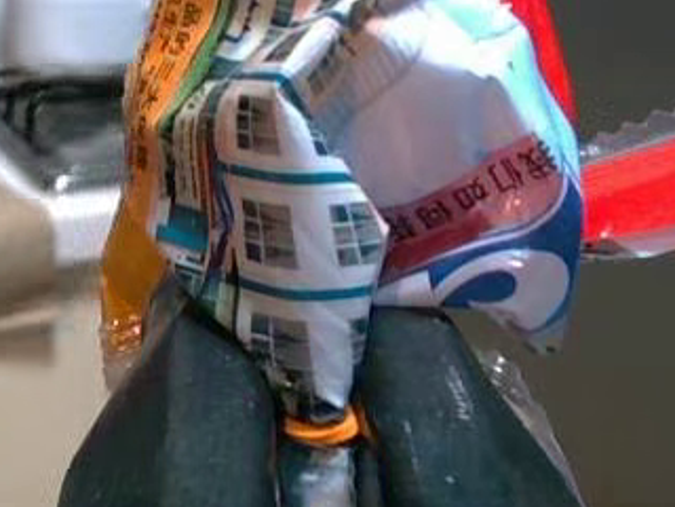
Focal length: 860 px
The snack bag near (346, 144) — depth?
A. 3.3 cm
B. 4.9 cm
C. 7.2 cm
C
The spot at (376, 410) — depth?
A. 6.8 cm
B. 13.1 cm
A
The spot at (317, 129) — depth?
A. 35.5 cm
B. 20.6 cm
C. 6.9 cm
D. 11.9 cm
C
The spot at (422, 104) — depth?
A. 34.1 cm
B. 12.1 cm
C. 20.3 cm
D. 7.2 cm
D
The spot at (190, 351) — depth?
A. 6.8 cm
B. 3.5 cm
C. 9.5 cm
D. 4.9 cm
A
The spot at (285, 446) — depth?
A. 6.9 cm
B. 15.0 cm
A
